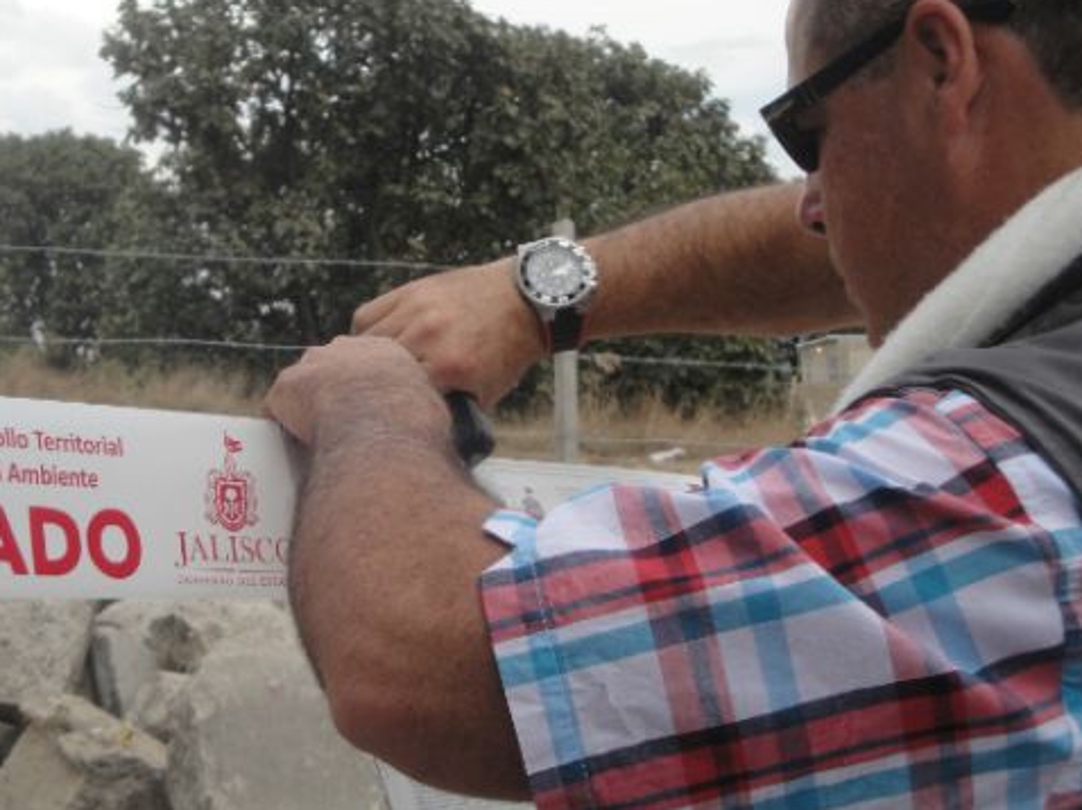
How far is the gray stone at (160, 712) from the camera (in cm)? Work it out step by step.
Opposite edges: (189, 674), (154, 737)
Actual size ≈ 21.3 cm
Size in pixels = sqrt((189 - 154)^2 + (737 - 674)^2) = 72 px
Focal length ≈ 1410 px
Distance from the camera = focal length * actual size / size in pixels = 1410 * 21.3 / 72 = 417.1 cm
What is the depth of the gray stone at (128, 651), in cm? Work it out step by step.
Opposite edges: (133, 599), (123, 717)
Actual size ≈ 38.0 cm
Size in pixels = sqrt((133 - 123)^2 + (717 - 599)^2) = 118 px
Distance from the camera = focal length * actual size / size in pixels = 1410 * 38.0 / 118 = 454.1 cm
